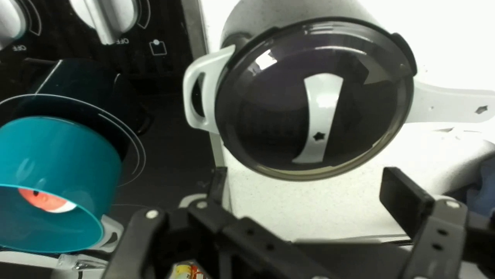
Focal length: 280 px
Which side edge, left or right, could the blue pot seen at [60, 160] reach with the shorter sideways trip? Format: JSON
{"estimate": "left"}
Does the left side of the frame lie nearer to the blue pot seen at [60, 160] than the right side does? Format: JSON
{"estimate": "yes"}
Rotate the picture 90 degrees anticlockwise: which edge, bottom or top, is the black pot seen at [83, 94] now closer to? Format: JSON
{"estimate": "bottom"}
